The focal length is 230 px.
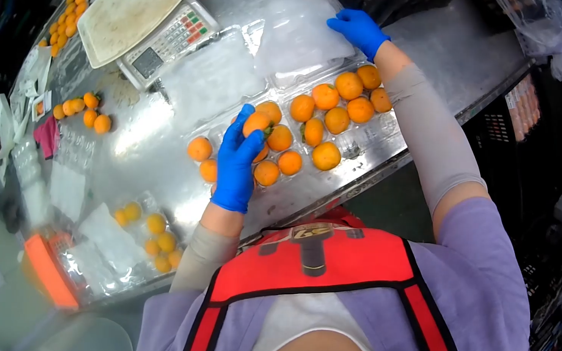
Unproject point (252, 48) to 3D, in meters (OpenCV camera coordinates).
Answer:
(-0.055, -0.257, 0.420)

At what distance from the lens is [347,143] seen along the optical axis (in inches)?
19.05

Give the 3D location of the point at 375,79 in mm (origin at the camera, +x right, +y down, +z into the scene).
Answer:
(188, -189, 406)

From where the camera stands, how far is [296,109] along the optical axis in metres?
0.43

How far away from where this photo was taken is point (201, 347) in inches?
6.49

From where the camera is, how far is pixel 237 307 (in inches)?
7.91

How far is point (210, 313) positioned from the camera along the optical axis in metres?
0.20

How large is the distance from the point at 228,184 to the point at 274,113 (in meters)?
0.18

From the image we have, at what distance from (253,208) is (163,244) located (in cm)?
24.7

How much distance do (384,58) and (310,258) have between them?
303 millimetres

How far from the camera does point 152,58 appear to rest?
40.1 cm

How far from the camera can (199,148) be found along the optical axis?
17.77 inches

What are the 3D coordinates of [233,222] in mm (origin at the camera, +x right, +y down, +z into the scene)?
(-74, 74, 355)

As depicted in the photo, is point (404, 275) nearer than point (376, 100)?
Yes

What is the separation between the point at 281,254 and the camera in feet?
0.84

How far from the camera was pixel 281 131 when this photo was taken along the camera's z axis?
1.486ft

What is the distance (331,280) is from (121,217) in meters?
0.55

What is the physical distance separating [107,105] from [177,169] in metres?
0.28

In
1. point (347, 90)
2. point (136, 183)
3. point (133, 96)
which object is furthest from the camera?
point (136, 183)

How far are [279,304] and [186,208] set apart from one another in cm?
39.3

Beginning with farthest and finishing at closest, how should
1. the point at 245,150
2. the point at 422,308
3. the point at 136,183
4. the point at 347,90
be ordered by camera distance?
the point at 136,183, the point at 347,90, the point at 245,150, the point at 422,308

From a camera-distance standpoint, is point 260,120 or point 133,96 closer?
point 260,120

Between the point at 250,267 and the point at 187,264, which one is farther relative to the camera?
the point at 187,264
